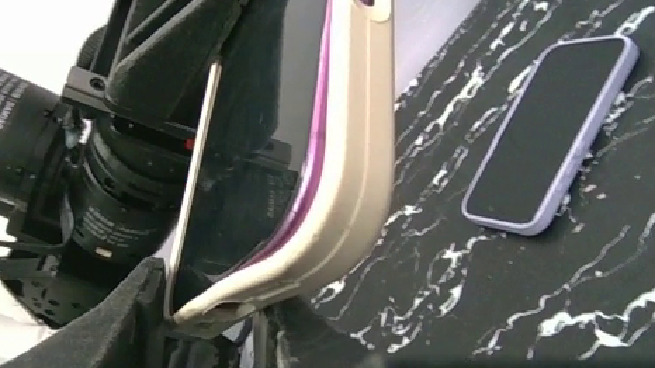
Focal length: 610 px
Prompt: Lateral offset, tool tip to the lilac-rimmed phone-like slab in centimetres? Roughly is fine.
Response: right: 23 cm

